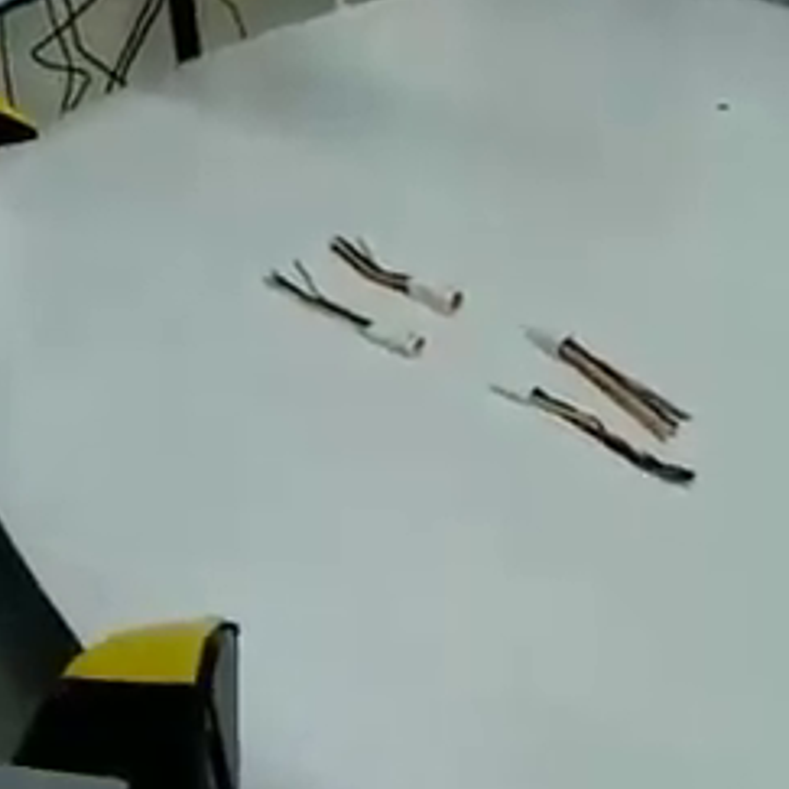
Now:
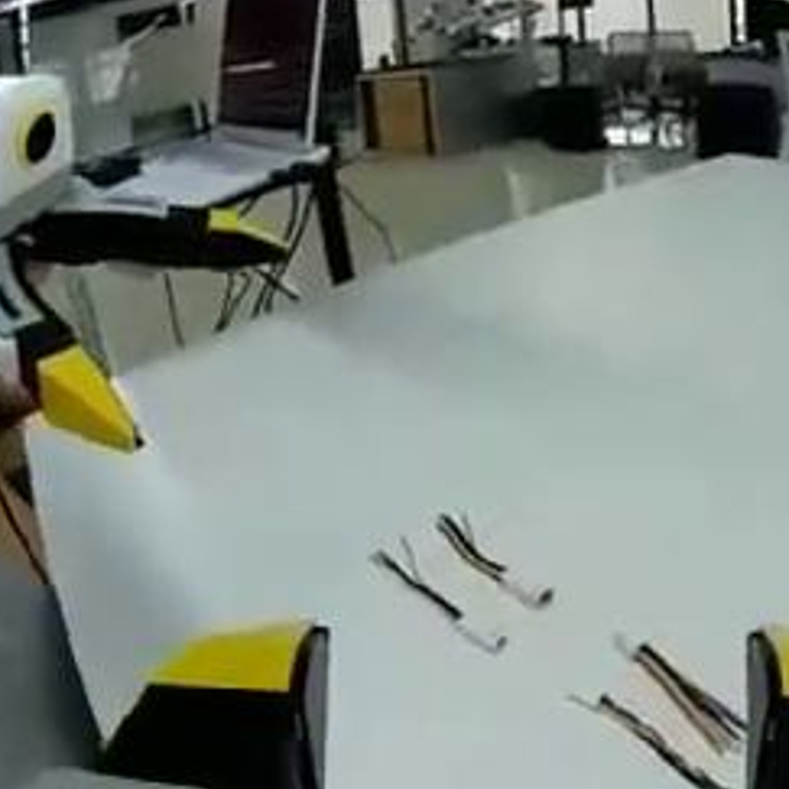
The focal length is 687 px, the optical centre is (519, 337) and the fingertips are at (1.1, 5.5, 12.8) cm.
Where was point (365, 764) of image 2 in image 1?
[278, 463]
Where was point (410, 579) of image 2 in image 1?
[309, 296]
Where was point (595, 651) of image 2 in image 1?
[512, 347]
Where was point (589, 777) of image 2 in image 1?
[520, 457]
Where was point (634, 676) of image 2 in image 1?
[559, 370]
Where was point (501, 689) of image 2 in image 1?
[419, 386]
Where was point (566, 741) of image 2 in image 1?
[492, 427]
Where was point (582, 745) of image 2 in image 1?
[511, 429]
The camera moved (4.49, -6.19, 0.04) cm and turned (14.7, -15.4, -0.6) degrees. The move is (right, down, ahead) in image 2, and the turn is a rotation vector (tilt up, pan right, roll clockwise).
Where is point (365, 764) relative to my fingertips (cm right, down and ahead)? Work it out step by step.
Match in image 1: (278, 463)
Lens distortion: too large to triangulate
Depth by eye ≈ 24.5 cm
Right of the camera ≈ -6.5 cm
Down from the camera ≈ 18.1 cm
From the fingertips = (right, down, depth) − fingertips = (-6.5, 18.1, 24.5) − (1.1, 5.5, 12.8) = (-7.6, 12.6, 11.7) cm
If I closed now, would that point be between the fingertips? no
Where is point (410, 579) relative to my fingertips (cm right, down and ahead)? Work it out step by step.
Match in image 1: (309, 296)
Lens distortion: too large to triangulate
Depth by eye ≈ 34.8 cm
Right of the camera ≈ -5.8 cm
Down from the camera ≈ 12.9 cm
From the fingertips = (right, down, depth) − fingertips = (-5.8, 12.9, 34.8) − (1.1, 5.5, 12.8) = (-6.9, 7.4, 22.0) cm
If I closed now, would that point be between the fingertips? no
